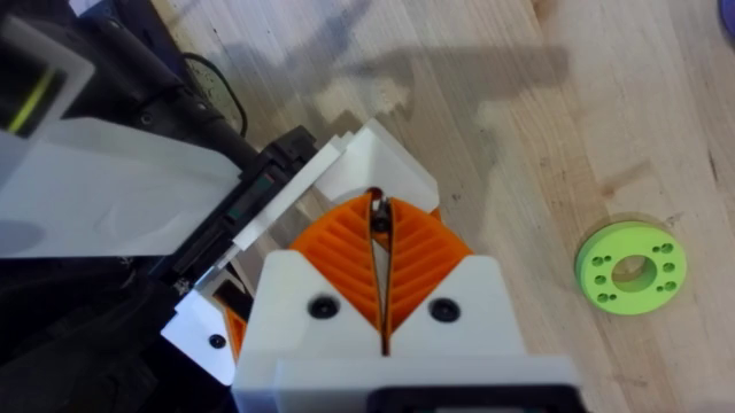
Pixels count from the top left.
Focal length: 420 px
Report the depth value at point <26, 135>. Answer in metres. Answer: 0.093 metres
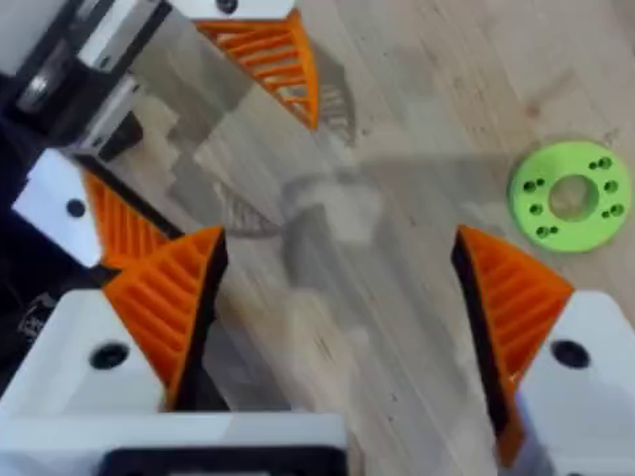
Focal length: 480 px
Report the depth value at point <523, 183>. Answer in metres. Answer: 0.383 metres
